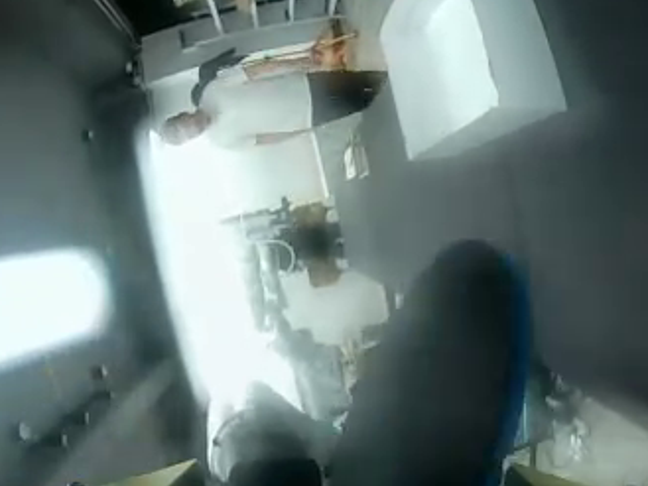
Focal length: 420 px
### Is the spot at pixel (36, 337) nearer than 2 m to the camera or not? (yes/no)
No

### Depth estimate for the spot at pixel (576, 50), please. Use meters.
0.38 m

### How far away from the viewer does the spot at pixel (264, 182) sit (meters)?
4.65 m

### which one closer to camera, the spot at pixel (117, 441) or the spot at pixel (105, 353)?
The spot at pixel (117, 441)

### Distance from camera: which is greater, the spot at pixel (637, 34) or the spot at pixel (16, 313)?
The spot at pixel (16, 313)

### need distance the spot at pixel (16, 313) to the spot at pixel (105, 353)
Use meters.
1.36 m

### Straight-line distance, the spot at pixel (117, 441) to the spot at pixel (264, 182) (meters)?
3.09 m

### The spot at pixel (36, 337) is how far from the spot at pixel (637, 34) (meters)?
3.74 m

